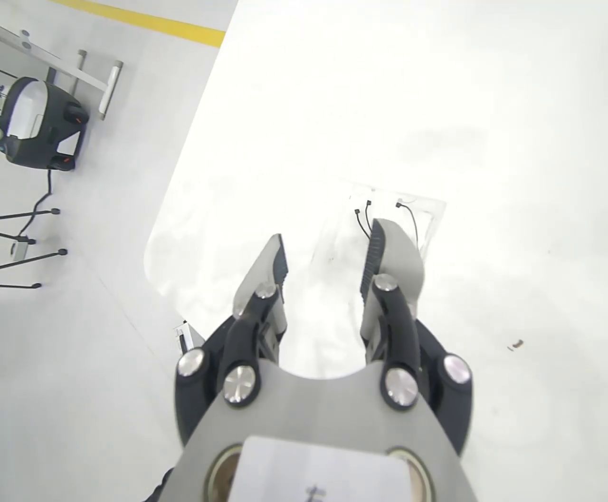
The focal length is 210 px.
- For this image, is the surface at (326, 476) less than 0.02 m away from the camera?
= No.
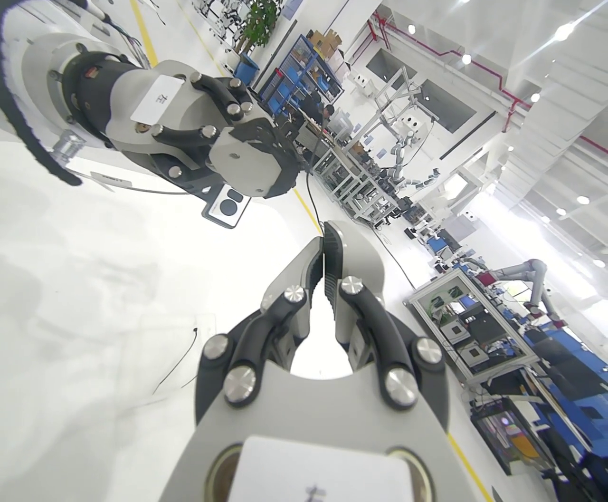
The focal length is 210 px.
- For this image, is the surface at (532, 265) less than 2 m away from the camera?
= No.
